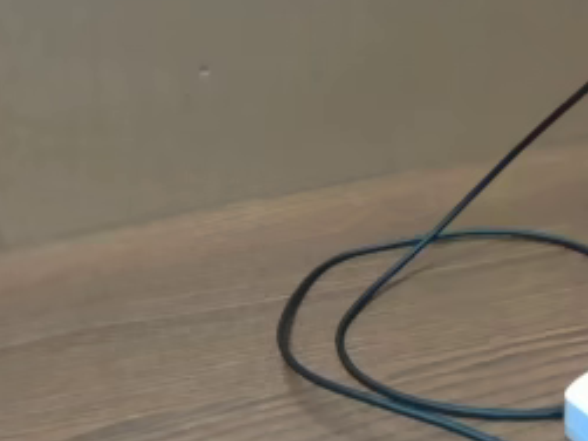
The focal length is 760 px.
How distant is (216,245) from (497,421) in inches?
10.73

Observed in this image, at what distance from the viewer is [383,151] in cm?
64.2

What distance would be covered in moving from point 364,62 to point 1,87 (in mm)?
287

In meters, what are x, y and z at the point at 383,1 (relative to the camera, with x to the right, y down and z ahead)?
(0.069, -0.170, 0.592)

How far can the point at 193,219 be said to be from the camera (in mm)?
620

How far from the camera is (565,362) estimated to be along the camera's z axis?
1.290ft

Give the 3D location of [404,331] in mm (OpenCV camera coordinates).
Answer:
(63, 64, 439)

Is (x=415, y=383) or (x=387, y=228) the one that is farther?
(x=387, y=228)

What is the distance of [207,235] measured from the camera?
0.589 metres

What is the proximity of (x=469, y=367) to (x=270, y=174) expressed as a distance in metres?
0.284

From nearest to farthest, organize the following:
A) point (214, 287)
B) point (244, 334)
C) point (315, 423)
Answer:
1. point (315, 423)
2. point (244, 334)
3. point (214, 287)

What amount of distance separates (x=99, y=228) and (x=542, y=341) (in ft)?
1.237

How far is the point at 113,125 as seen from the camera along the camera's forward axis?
604 mm

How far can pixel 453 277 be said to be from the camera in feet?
1.586

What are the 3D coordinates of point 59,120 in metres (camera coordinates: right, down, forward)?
(-0.187, -0.080, 0.598)

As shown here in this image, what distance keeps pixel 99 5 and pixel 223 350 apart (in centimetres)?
28.7

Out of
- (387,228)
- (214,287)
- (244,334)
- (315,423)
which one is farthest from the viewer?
(387,228)

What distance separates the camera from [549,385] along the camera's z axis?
0.381 metres

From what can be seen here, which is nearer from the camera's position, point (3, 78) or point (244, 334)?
point (244, 334)

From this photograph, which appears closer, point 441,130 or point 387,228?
point 387,228

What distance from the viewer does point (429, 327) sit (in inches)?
17.32

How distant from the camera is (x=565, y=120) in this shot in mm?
651

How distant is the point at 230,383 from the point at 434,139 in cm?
31.4
